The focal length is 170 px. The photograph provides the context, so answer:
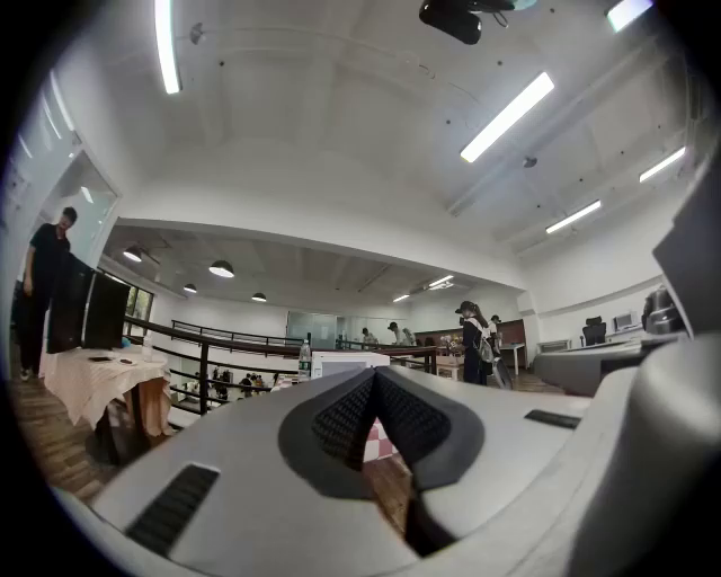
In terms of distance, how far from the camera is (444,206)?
2737 mm

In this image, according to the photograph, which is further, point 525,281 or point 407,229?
point 525,281

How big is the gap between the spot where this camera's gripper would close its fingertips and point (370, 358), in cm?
96.6

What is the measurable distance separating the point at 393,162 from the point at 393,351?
244.7cm

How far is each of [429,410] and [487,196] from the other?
10.994ft

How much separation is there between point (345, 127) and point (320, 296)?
4.364 metres

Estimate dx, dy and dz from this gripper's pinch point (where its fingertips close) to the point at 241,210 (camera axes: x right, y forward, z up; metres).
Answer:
(-1.431, 1.436, 0.884)

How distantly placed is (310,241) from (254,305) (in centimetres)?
397.7

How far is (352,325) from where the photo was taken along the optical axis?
500.8 centimetres

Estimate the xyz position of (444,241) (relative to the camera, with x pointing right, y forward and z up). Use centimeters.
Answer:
(121.4, 257.4, 69.2)

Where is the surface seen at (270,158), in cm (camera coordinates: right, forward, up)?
(-127.8, 172.7, 164.4)

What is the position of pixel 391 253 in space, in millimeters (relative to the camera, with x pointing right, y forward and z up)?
(287, 2158, 407)

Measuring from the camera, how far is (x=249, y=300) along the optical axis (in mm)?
4368

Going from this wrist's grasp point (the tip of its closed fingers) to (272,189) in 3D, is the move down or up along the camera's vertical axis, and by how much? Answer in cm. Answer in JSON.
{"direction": "up", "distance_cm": 118.0}

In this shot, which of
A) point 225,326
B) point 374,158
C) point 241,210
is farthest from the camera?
point 225,326

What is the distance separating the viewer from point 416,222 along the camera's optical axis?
241.5 centimetres

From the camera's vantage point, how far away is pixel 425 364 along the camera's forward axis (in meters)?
2.033

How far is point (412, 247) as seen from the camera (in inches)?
90.84

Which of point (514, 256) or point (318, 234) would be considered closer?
point (318, 234)

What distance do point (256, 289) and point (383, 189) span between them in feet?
14.553

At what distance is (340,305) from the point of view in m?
5.254

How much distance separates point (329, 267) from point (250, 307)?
2.767 meters

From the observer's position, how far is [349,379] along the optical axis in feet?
0.285

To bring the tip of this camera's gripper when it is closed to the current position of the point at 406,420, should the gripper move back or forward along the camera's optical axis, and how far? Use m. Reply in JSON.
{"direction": "back", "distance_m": 0.037}

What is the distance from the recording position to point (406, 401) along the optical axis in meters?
0.074

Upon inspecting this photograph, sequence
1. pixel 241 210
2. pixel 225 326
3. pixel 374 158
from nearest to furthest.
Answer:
pixel 241 210
pixel 374 158
pixel 225 326

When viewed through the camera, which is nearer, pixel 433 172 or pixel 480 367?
pixel 480 367
